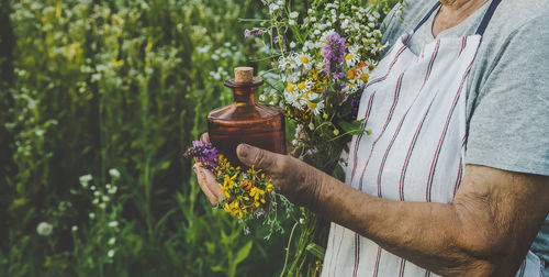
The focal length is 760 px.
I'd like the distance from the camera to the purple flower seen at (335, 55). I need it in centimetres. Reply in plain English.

From the lens, the purple flower seen at (335, 55) is about 106.1 cm away.

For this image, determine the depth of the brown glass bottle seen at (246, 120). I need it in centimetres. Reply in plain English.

In this image, the depth of the brown glass bottle seen at (246, 120) is roughly 107.3 cm.

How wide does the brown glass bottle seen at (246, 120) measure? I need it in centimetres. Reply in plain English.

In reality, the brown glass bottle seen at (246, 120) is 10.8 cm wide.

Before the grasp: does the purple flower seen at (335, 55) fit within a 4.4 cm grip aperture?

yes

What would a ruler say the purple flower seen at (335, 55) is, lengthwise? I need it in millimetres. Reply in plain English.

The overall length of the purple flower seen at (335, 55) works out to 61 mm.

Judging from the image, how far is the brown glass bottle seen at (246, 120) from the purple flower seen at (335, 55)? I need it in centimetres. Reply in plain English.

The distance separating the brown glass bottle seen at (246, 120) and the purple flower seen at (335, 55) is roughly 15.3 cm.

